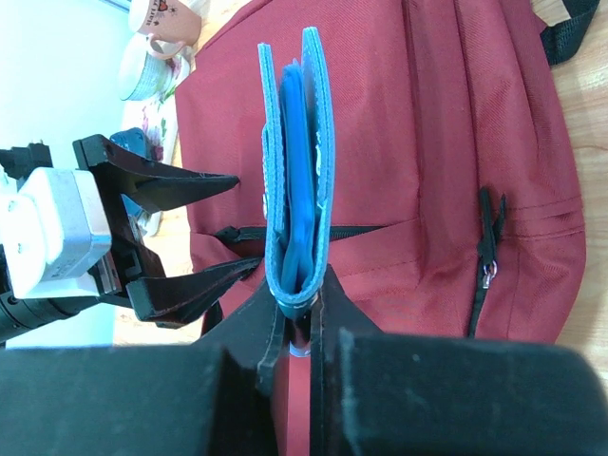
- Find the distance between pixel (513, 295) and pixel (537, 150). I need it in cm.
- about 8.2 cm
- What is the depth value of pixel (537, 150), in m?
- about 0.227 m
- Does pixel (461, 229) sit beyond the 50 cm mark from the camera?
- nope
